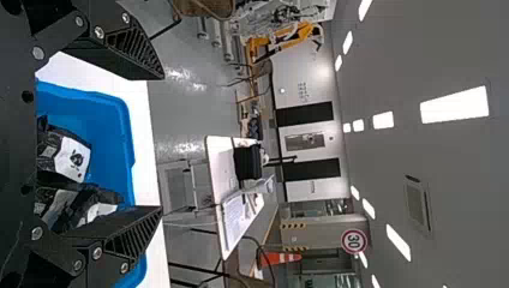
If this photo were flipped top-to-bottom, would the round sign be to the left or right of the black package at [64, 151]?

right

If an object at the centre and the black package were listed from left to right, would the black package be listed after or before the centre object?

before

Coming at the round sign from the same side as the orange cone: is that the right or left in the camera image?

left

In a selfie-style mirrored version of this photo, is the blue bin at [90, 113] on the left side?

no

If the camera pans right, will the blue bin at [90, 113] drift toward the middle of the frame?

no

